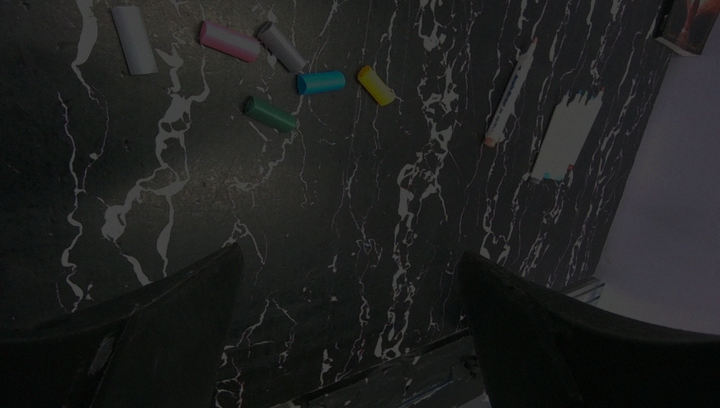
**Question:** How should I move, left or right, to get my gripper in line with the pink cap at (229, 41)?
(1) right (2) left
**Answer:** 2

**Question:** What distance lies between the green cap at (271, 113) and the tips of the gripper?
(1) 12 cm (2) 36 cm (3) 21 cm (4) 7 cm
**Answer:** 1

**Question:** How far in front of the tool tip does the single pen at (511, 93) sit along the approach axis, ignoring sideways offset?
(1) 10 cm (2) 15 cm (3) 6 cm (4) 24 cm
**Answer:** 4

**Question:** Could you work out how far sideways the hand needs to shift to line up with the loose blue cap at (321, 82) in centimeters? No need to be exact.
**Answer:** left by 2 cm

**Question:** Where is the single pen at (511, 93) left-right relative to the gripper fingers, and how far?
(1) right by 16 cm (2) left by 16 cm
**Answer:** 1

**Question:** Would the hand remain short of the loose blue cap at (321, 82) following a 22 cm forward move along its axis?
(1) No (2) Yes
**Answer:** 1

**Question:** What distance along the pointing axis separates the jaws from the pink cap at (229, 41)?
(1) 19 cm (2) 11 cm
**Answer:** 2

